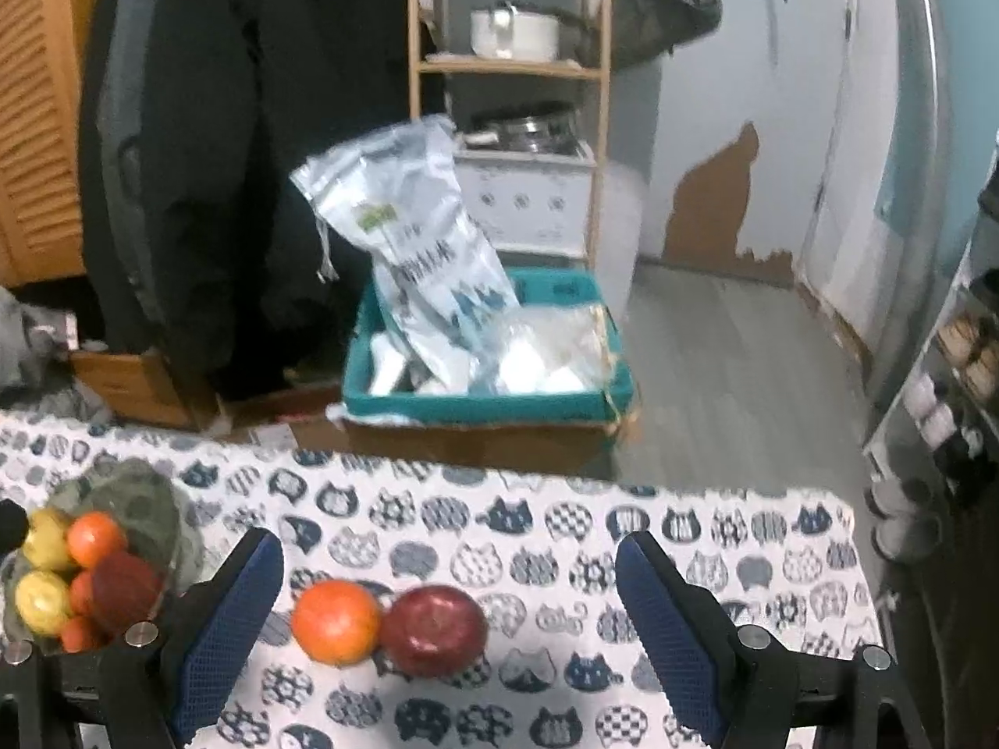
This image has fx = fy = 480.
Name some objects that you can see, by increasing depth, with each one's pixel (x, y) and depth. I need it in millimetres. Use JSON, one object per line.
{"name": "orange fruit", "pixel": [79, 633], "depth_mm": 285}
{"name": "dark red fruit", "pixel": [435, 631], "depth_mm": 294}
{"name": "orange fruit", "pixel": [336, 622], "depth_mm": 299}
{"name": "orange fruit", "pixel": [80, 588], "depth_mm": 313}
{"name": "orange fruit", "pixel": [94, 536], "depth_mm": 340}
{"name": "white pot", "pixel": [503, 32], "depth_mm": 561}
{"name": "teal plastic basket", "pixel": [538, 285], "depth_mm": 733}

